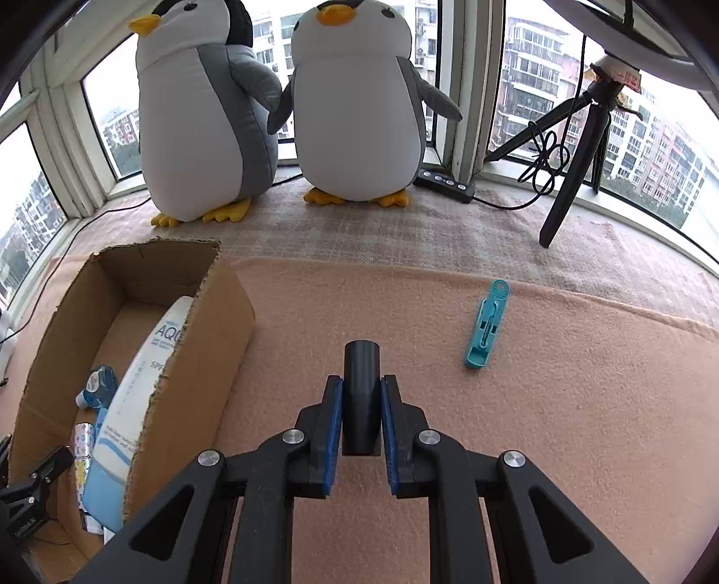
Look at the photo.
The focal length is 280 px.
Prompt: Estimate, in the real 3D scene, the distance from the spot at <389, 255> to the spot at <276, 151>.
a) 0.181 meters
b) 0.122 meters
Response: a)

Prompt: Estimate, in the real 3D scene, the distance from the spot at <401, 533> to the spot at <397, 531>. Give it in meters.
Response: 0.003 meters

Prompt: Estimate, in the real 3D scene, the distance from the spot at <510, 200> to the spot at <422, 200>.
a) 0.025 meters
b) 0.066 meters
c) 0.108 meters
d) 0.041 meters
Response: c)

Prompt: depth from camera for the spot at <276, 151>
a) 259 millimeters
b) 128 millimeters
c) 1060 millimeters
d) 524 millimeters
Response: a)

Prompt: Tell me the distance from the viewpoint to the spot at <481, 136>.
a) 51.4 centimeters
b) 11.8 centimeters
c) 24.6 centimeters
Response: c)

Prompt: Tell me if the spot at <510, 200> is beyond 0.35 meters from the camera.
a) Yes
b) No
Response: b)

